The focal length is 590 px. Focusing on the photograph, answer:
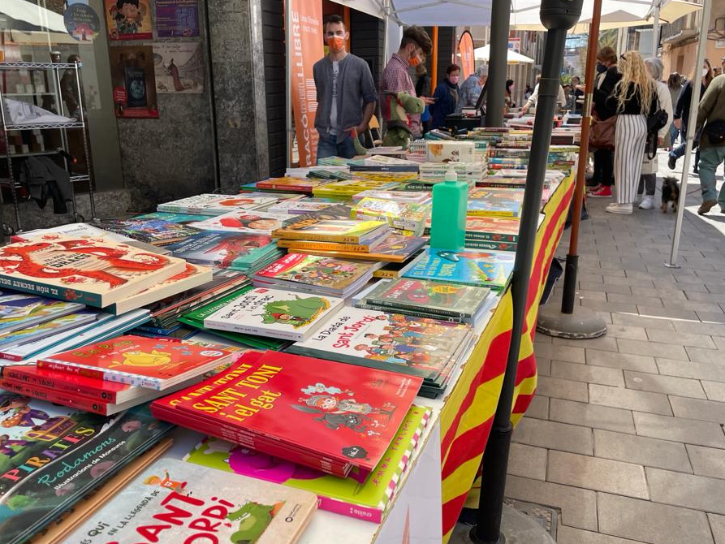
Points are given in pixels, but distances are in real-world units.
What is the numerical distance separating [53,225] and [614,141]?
6508 mm

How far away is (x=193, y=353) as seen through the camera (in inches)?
44.4

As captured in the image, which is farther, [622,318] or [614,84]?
[614,84]

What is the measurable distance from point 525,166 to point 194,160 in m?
3.43

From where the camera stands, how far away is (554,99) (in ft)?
4.71

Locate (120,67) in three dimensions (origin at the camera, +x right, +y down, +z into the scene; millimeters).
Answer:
(-2433, -2053, 5801)

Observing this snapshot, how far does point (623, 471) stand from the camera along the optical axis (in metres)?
2.44

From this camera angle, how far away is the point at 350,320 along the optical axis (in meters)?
1.43

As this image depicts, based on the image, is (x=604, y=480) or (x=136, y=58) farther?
(x=136, y=58)

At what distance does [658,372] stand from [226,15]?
4.62m

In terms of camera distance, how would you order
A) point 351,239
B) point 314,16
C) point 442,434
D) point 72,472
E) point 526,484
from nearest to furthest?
point 72,472, point 442,434, point 351,239, point 526,484, point 314,16

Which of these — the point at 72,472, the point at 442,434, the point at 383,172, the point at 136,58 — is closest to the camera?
the point at 72,472

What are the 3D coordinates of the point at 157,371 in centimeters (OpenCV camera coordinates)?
(-35, 17, 101)

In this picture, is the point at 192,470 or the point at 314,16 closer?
the point at 192,470

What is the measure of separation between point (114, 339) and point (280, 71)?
19.6ft

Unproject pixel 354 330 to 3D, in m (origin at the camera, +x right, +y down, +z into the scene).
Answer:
(-0.02, 0.14, 1.36)

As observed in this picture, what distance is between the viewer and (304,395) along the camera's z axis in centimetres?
103

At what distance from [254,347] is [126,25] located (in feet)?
17.9

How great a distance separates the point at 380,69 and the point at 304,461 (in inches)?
425

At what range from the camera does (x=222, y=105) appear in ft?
18.6

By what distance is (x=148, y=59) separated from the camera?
5.68 meters

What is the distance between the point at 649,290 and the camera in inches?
183

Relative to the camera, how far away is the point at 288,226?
2070 mm
